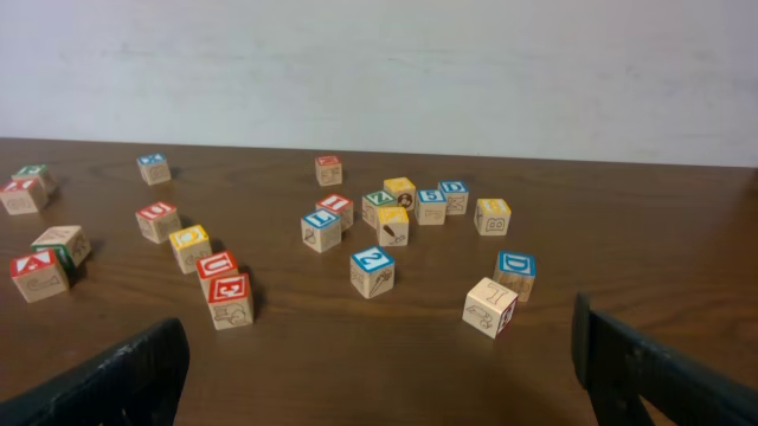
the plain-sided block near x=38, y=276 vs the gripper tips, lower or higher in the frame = higher
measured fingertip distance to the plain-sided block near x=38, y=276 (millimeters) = 365
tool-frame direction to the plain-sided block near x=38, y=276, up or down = down
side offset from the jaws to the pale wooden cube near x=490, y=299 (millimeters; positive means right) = 89
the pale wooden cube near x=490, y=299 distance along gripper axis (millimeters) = 173
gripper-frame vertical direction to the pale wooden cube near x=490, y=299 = down
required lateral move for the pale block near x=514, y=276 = right
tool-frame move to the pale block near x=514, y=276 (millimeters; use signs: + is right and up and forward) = 118, -116, 205
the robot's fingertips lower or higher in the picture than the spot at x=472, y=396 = higher
